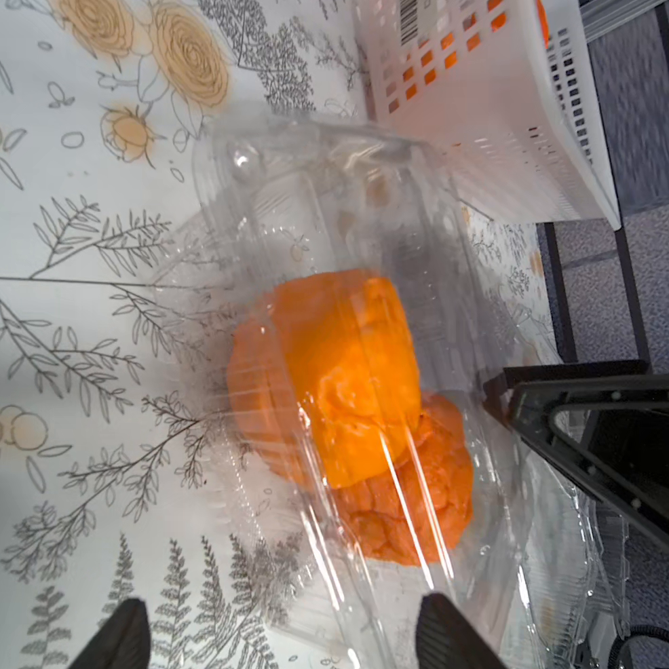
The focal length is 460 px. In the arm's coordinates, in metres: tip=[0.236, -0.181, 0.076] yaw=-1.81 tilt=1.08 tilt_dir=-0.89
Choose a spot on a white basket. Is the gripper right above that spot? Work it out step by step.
White basket: at (472, 91)
Where the gripper would land: (125, 585)
Gap right in the picture: about 0.125 m
Gap up in the picture: about 0.210 m
Picture right, in the arm's axes = (cos(yaw), sin(yaw)) = (cos(-1.81), sin(-1.81)) = (-0.237, -0.972)
Picture up, in the arm's axes = (-sin(yaw), cos(yaw)) = (0.972, -0.237)
Move = gap right * picture right + gap up * picture up = 0.125 * (-0.237, -0.972) + 0.210 * (0.972, -0.237) = (0.174, -0.171) m
Goal = tip + move = (0.236, -0.181) + (0.174, -0.171) = (0.410, -0.352) m
Distance to move = sqrt(0.174^2 + (-0.171)^2) = 0.244 m
Lined up (within 0.02 m)? 0.244 >= 0.02, so no
